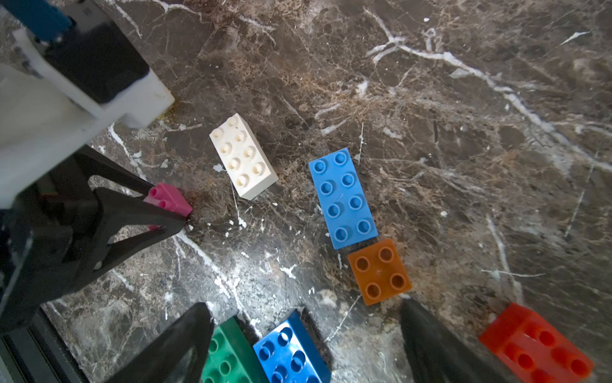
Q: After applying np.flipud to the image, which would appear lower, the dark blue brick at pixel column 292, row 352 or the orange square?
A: The orange square
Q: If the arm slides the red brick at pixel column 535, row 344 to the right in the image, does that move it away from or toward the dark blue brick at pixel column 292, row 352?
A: Away from
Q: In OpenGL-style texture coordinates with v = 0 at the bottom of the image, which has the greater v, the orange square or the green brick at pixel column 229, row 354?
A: The orange square
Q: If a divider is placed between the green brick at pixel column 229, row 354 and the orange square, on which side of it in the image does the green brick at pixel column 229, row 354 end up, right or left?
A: Left
